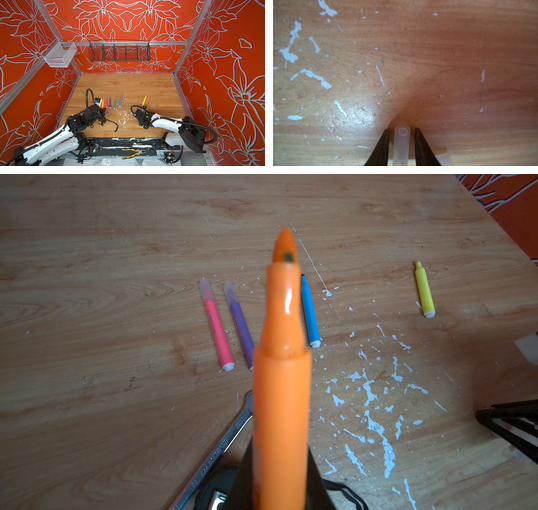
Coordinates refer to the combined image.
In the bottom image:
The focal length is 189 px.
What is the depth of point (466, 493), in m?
0.228
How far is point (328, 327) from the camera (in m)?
0.294
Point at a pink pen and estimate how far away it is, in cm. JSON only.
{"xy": [218, 330], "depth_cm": 25.2}
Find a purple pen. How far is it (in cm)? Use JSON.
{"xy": [242, 330], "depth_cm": 25.9}
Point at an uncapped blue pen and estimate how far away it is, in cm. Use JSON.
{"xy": [309, 311], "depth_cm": 28.7}
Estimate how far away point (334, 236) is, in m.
0.380
